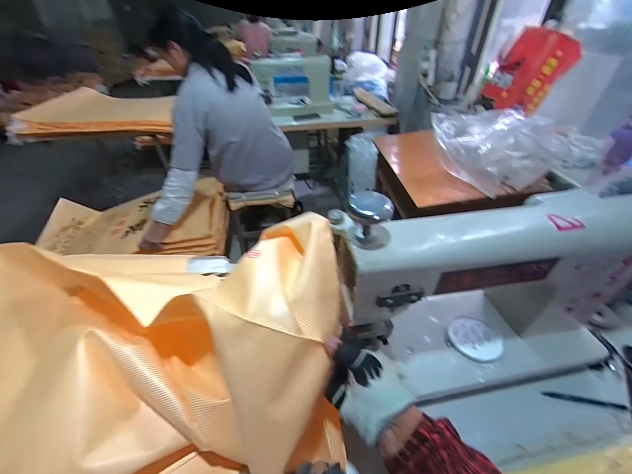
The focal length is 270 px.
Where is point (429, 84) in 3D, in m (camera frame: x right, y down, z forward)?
(0.681, -0.913, 1.634)

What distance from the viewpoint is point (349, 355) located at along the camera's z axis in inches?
12.23

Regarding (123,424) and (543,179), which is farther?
(543,179)

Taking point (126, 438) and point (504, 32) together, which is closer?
point (126, 438)

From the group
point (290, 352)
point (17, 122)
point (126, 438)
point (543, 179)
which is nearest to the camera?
point (290, 352)

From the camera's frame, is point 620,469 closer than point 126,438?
No

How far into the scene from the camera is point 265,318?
29.8cm

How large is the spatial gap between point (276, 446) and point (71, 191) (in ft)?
7.141

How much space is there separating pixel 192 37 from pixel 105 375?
3.829ft

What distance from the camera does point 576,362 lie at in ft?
1.610

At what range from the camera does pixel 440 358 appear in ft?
1.554

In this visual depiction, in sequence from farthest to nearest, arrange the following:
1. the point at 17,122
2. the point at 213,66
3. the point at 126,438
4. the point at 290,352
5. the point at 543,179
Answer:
the point at 17,122
the point at 213,66
the point at 543,179
the point at 126,438
the point at 290,352

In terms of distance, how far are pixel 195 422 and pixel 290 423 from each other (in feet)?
0.448

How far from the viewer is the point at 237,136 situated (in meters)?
1.152

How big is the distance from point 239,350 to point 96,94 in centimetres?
209.9

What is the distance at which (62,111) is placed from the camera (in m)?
1.546

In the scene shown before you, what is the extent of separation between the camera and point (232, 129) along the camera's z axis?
3.715ft

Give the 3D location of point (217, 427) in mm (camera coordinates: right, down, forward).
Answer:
(-129, 248, 357)

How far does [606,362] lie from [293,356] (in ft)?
1.983

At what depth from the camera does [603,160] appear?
847mm

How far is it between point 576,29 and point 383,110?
0.926 meters

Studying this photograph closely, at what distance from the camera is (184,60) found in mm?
1064

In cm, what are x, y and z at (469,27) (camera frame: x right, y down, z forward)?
(82.2, -112.2, 146.2)
